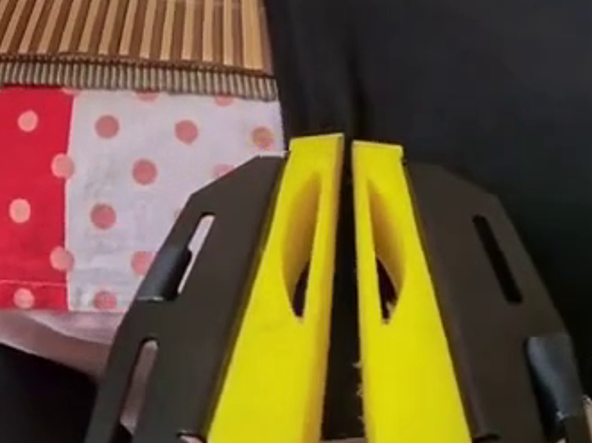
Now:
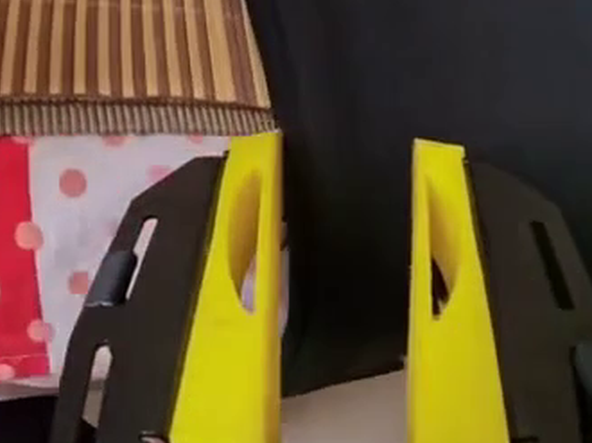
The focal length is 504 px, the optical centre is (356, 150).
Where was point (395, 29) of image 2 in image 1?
[424, 23]
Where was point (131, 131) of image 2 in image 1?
[163, 90]
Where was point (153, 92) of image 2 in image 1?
[186, 60]
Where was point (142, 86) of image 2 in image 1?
[177, 56]
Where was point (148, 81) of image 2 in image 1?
[183, 52]
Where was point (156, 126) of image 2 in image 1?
[186, 87]
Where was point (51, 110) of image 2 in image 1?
[96, 68]
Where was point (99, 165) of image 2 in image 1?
[132, 115]
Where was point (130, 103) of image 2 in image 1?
[164, 67]
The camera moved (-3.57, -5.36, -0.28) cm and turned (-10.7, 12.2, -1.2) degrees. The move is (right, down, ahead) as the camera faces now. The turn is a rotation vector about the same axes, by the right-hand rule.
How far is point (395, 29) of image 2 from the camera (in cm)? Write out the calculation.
Match in image 1: (424, 23)
Lens distortion: small
Corrected for the turn = (424, 23) rotated by (10.7, -12.2, 1.2) degrees = (321, -82)
Shift in y = -82 - 29 = -111 px
Pixels from centre = -82 - 150 = -232 px
Depth = (focal length * move down - pixels from centre * move ahead) / shift = (504 * (-5.36) - (-232) * (-0.28)) / (-111) = (-2701.44 - 64.96) / (-111) = -2766.4 / (-111) = 24.9 cm
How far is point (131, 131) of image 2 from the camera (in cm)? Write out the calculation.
Match in image 1: (163, 90)
Lens distortion: too large to triangulate
Depth ~ 16.8 cm
